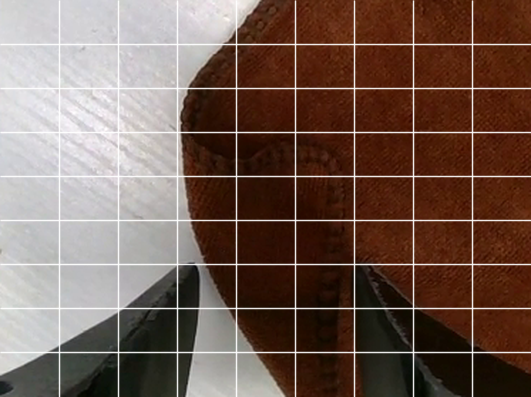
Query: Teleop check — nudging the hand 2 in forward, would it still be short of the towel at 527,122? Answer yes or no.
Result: No.
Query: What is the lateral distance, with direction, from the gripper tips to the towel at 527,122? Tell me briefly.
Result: The lateral offset of the towel at 527,122 from the gripper fingertips is 2.8 in right.
